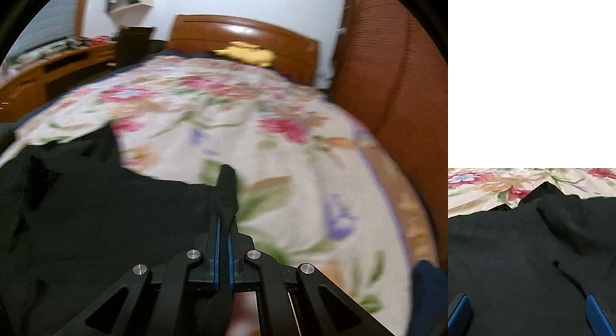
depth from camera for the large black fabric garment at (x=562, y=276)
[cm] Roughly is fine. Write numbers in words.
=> Seventeen centimetres.
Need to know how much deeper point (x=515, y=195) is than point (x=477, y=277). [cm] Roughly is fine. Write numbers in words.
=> Twenty-eight centimetres.
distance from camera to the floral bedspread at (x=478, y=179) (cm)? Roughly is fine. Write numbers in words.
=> Fifty-four centimetres.
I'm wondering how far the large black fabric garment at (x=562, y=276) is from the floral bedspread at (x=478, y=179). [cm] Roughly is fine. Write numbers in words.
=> Forty-eight centimetres.
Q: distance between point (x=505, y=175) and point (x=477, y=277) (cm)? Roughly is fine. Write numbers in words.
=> Fifty-one centimetres.
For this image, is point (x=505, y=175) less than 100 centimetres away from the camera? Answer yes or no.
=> Yes.
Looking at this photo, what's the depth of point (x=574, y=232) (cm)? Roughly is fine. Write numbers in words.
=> Twenty centimetres.
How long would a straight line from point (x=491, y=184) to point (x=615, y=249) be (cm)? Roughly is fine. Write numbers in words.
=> Forty-one centimetres.
